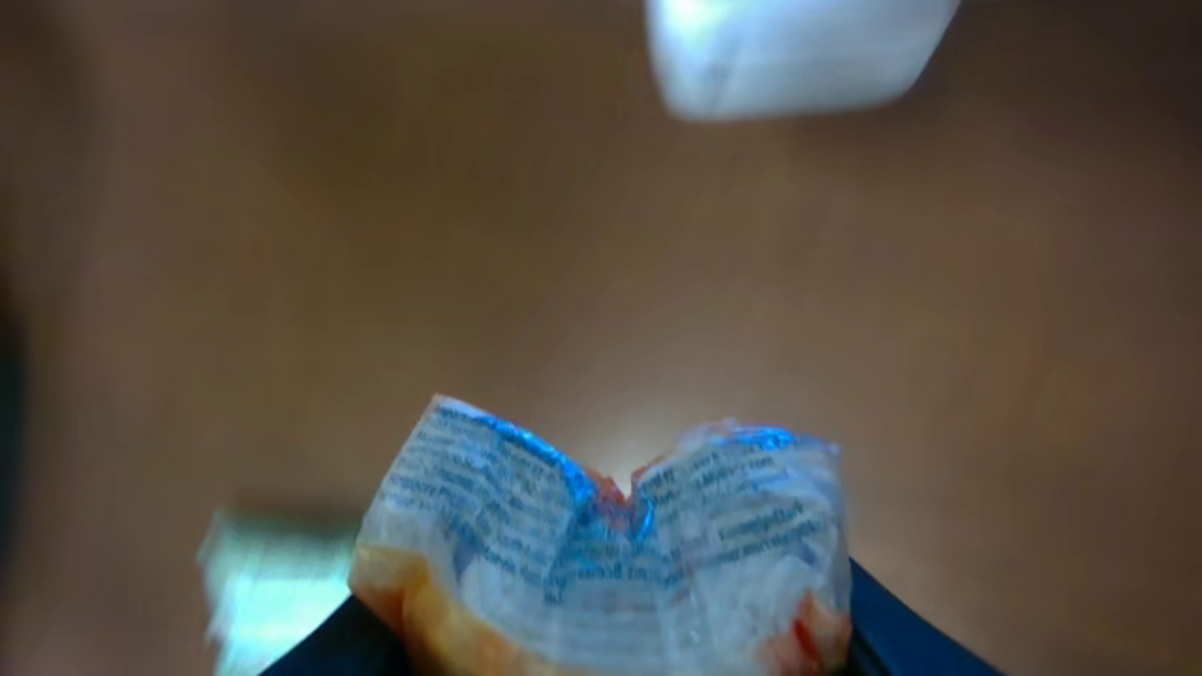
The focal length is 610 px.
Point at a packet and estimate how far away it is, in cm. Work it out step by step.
Location: (532, 573)
Edges: (363, 528), (849, 571)
Size in the image = √((849 - 363)² + (571 - 528)²) = 488 px
Real size ≈ 5.3 cm
Depth = focal length · real size / size in the image = 610 · 5.3 / 488 = 6.6 cm
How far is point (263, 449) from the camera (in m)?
0.335
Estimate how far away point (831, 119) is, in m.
0.234
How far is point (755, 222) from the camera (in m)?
0.247
